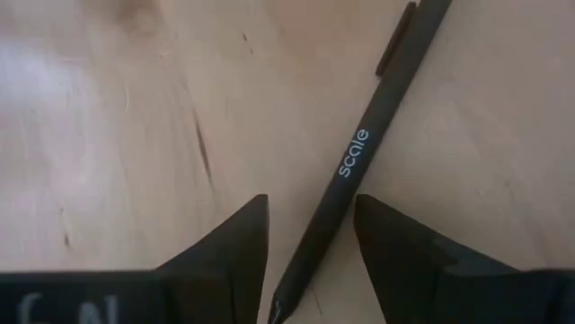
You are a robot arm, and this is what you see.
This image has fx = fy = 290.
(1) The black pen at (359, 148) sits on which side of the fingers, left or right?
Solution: right
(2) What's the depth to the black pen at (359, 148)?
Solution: 9.5 cm
